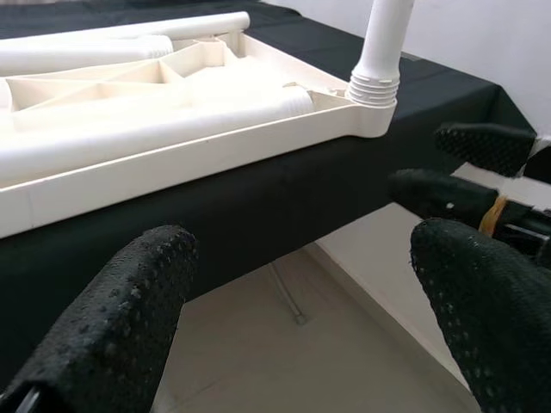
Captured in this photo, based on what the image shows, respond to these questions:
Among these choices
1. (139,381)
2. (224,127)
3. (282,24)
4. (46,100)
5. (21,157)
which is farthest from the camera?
(282,24)

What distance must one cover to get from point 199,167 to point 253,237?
0.075 m

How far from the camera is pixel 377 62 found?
0.335m

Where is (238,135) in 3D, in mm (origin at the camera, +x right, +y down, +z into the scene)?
(-33, -57, 282)

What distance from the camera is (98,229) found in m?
0.240

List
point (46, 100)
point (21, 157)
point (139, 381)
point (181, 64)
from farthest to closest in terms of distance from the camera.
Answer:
1. point (181, 64)
2. point (46, 100)
3. point (21, 157)
4. point (139, 381)

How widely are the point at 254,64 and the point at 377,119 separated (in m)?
0.228

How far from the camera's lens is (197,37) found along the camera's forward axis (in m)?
0.511

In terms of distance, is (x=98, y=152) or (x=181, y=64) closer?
(x=98, y=152)

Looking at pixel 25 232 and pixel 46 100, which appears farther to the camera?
pixel 46 100

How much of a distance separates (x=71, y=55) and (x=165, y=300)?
42.5 cm

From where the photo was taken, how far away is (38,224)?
0.228m

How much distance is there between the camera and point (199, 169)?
0.902 ft

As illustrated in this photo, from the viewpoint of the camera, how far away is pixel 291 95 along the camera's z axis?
1.067 ft

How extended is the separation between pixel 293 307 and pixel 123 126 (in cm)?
80.2

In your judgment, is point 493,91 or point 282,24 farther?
point 282,24

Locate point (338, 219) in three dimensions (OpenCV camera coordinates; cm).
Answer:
(6.1, 1.3, 37.1)

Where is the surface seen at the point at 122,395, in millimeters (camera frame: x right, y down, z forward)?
(-27, 33, 62)

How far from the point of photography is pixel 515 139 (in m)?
0.222

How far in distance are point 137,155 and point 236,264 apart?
121 mm

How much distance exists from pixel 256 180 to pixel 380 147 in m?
0.150

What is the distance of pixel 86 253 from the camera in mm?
234

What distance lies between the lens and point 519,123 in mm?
530
